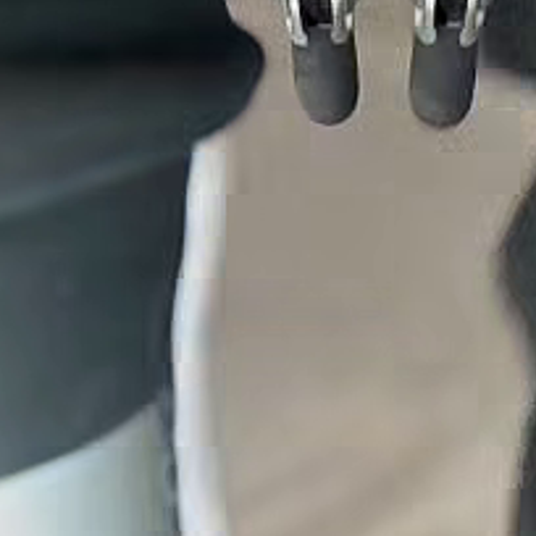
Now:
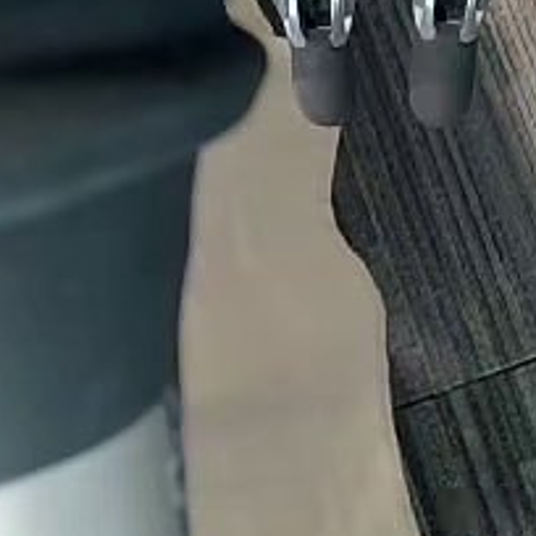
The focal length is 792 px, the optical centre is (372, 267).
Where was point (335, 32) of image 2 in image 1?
on the gripper
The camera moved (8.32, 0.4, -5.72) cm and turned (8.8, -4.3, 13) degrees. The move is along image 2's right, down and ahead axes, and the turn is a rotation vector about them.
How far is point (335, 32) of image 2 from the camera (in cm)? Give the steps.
Same point in image 1: it moves with the camera, so can't triangulate
Estimated depth ≈ 14.6 cm
